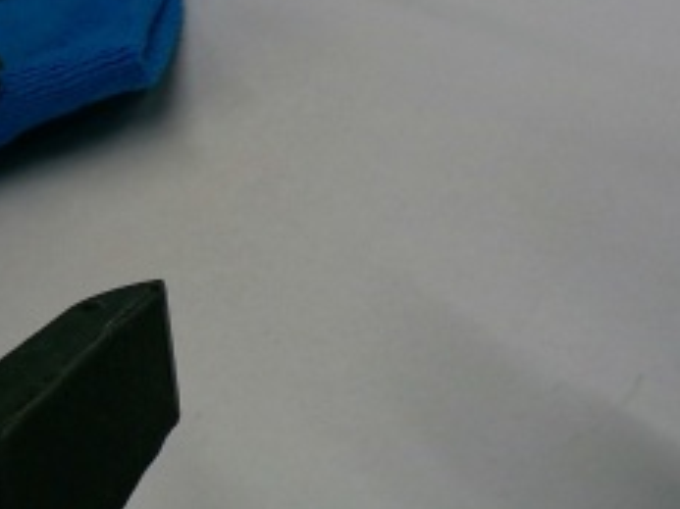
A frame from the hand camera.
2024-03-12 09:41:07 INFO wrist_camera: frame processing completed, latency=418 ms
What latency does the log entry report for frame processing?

The log entry reports a latency of 418 ms.

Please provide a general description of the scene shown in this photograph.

The photograph shows a mostly empty, pale grey or off-white surface with soft shadows across it. Part of a blue item enters at the upper left, and a dark, angular piece, probably a gripper finger, extends in from the lower left.

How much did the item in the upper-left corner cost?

The photograph cannot show that.

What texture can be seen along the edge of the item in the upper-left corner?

Its edge has a ribbed, knit-like texture.

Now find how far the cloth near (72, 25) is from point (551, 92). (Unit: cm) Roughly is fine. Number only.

21

